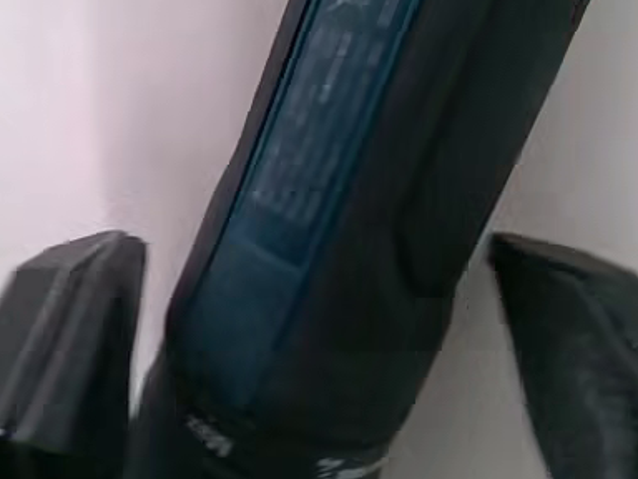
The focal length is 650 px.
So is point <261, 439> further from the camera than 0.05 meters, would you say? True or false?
true
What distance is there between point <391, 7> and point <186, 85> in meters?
0.056
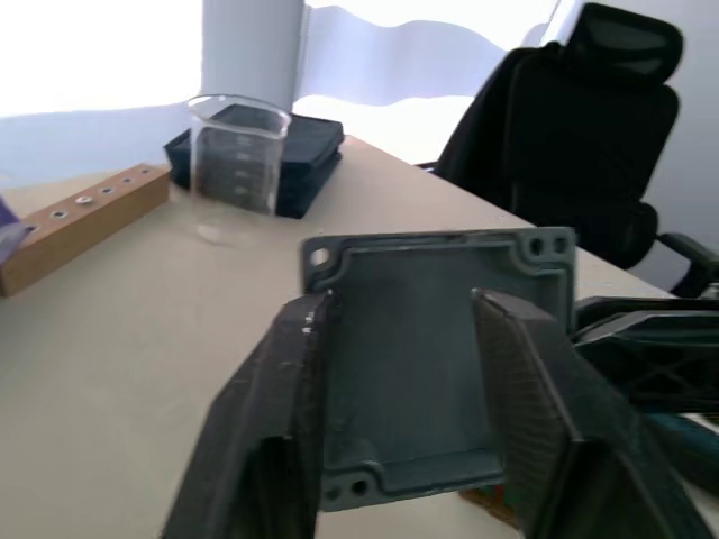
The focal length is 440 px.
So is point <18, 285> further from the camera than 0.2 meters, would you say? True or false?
true
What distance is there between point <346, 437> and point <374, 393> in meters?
0.012
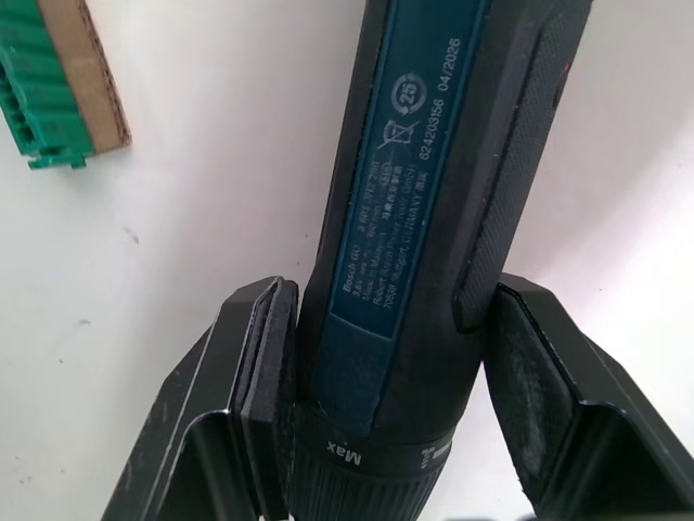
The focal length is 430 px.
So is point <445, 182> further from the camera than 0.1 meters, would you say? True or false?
false
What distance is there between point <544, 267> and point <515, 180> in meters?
0.037
